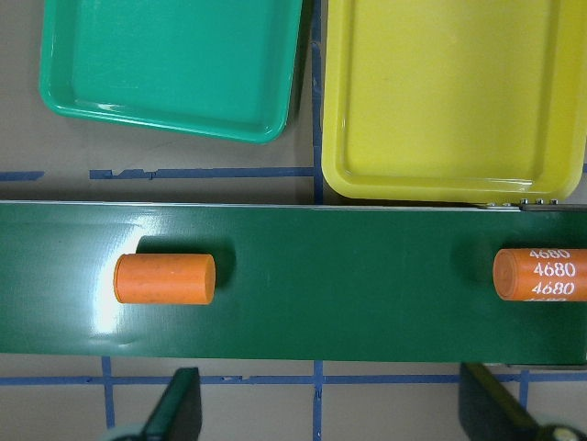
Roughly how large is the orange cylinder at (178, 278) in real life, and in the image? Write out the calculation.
Real size: about 8.7 cm
Edge pixels: (114, 277), (215, 279)
Apparent size = sqrt((215 - 114)^2 + (279 - 277)^2) = 101 px
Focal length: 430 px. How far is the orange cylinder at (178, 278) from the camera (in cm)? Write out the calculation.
Depth = focal length * real size / apparent size = 430 * 8.7 / 101 = 37.0 cm
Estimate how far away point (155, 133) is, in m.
0.458
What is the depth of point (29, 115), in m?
0.458
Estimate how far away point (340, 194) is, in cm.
46.2
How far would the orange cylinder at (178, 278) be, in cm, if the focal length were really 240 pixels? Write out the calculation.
Depth = focal length * real size / apparent size = 240 * 8.7 / 101 = 20.7 cm
